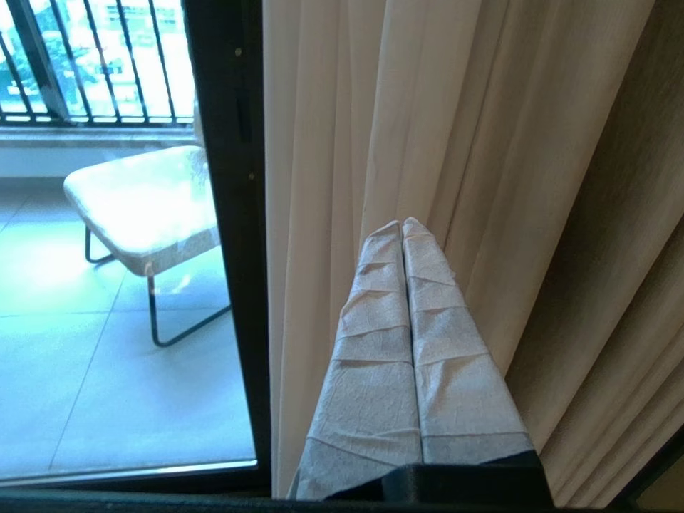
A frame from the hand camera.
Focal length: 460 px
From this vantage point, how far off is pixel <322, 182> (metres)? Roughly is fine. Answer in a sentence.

In camera coordinates, pixel <322, 182> has a depth of 0.48 m.

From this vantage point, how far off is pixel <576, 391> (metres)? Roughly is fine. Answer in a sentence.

In camera coordinates, pixel <576, 391> has a depth of 0.46 m.

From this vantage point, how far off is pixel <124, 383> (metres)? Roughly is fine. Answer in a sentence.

In camera coordinates, pixel <124, 383> has a depth of 1.45 m.

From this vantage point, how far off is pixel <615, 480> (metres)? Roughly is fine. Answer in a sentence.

In camera coordinates, pixel <615, 480> has a depth of 0.61 m.

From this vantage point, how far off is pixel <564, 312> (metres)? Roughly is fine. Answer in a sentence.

In camera coordinates, pixel <564, 312> has a depth of 0.44 m.

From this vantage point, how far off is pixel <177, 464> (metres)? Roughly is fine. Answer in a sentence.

In camera coordinates, pixel <177, 464> has a depth of 1.22 m.

